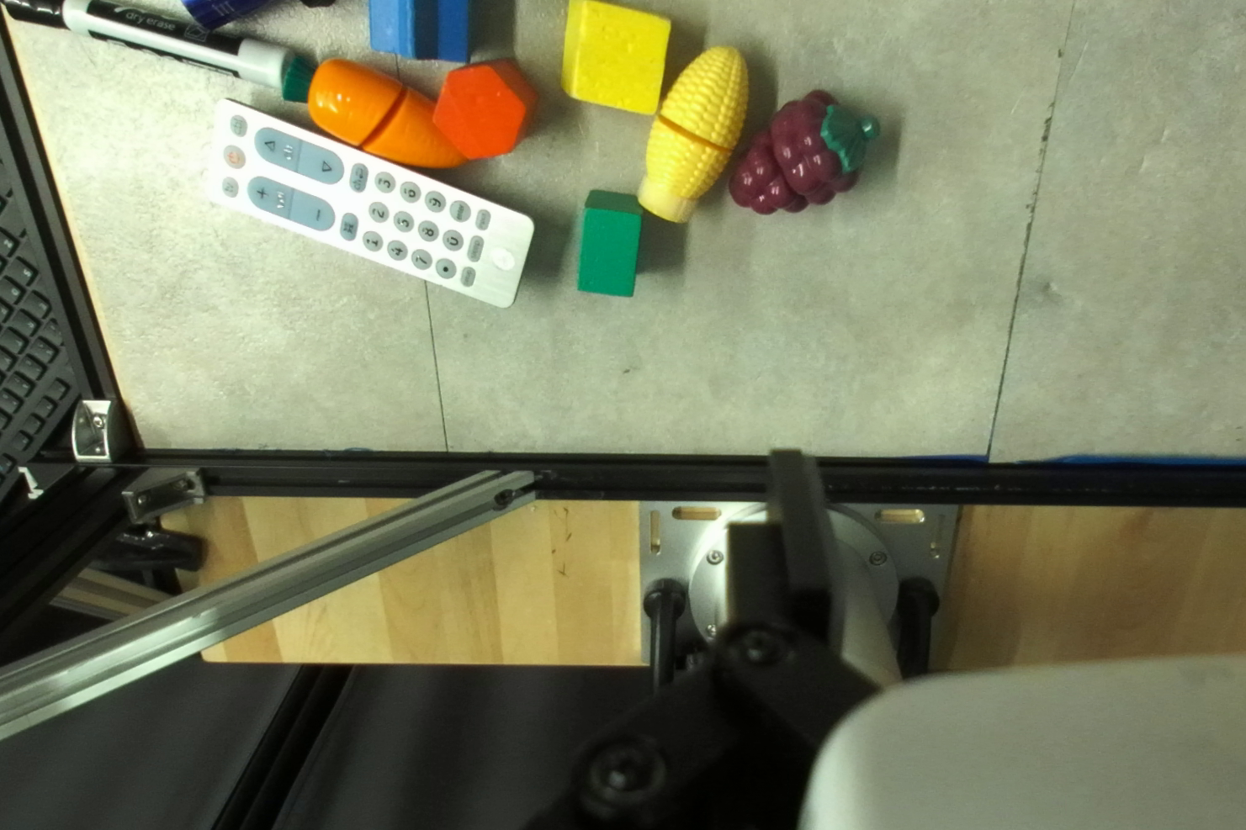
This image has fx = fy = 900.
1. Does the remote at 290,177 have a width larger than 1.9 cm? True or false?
true
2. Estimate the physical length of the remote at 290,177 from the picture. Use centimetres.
At its longest, the remote at 290,177 measures roughly 14.9 cm.
